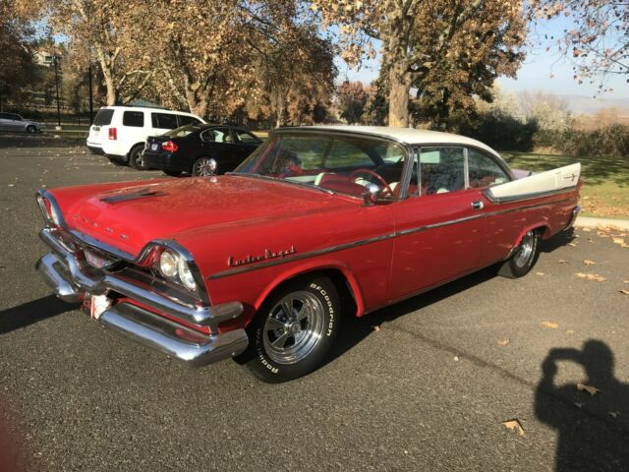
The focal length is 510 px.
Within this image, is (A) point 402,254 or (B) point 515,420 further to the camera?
(A) point 402,254

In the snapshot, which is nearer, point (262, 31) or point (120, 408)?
point (120, 408)

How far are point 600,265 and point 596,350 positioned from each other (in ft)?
9.09

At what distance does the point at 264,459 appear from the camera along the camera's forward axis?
99.7 inches

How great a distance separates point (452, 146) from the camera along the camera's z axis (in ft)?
14.6

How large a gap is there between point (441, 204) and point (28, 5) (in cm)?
2676

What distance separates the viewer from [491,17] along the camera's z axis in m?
19.8

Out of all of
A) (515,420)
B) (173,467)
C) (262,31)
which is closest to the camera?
(173,467)

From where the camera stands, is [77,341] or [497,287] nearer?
[77,341]

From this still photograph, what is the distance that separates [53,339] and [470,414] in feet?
9.27

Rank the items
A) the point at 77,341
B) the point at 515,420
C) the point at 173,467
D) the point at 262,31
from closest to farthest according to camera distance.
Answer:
the point at 173,467
the point at 515,420
the point at 77,341
the point at 262,31

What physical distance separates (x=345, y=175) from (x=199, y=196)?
115cm

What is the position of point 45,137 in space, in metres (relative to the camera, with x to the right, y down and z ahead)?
(-16.11, -5.92, 30.78)

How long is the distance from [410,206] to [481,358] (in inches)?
47.6

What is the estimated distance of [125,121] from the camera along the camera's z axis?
1430 centimetres

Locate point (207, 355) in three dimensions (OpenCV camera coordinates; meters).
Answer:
(-0.54, 0.60, 2.59)

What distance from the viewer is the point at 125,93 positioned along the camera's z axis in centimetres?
4322

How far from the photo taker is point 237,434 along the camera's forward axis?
271 cm

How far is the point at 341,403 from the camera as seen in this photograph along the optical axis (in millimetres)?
3047

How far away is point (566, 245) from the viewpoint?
7309 mm

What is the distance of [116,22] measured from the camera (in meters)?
18.4

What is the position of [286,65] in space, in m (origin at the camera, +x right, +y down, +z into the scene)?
(-1.18, -7.19, 21.67)

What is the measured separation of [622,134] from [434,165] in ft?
108
